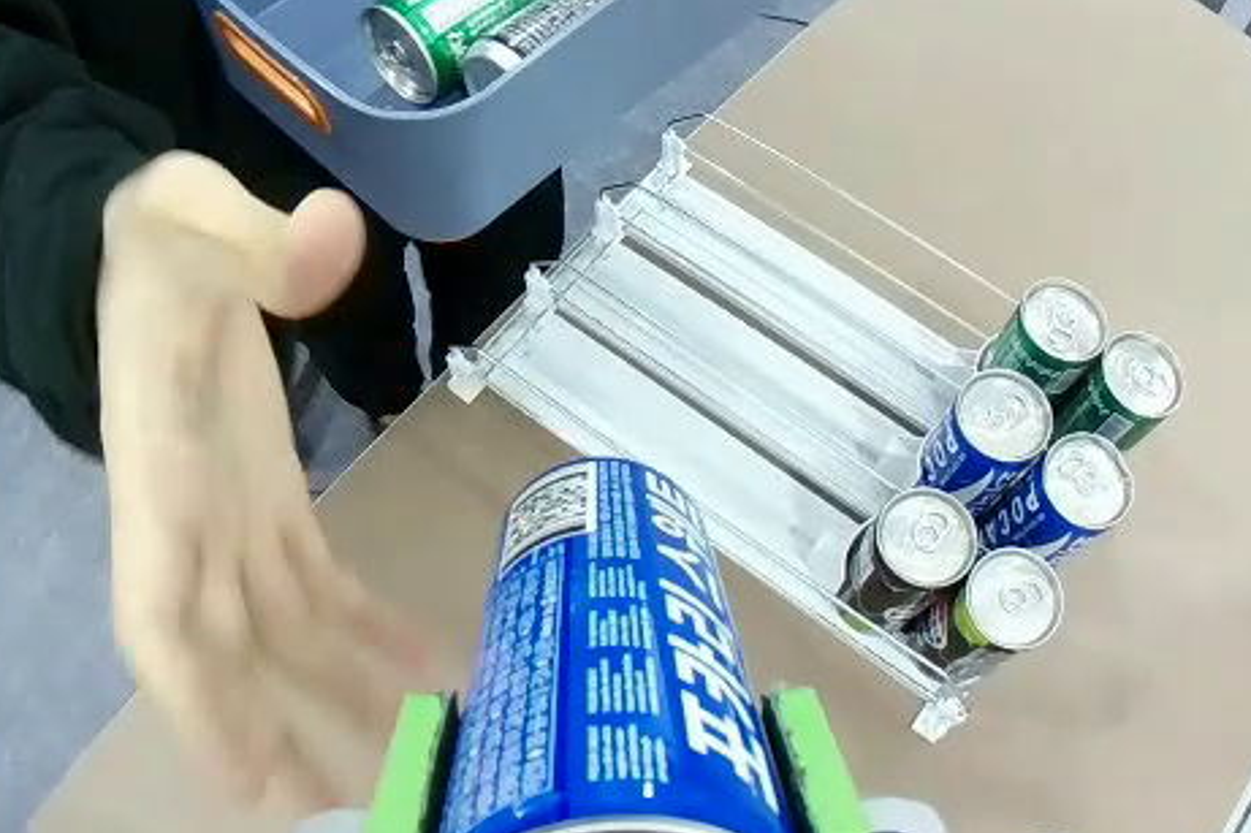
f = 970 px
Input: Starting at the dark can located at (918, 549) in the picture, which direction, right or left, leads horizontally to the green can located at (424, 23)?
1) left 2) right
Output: 1
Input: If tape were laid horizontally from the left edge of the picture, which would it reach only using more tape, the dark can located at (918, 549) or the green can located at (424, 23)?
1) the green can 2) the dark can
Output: 2
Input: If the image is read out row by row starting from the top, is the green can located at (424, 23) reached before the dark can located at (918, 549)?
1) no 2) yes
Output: 2
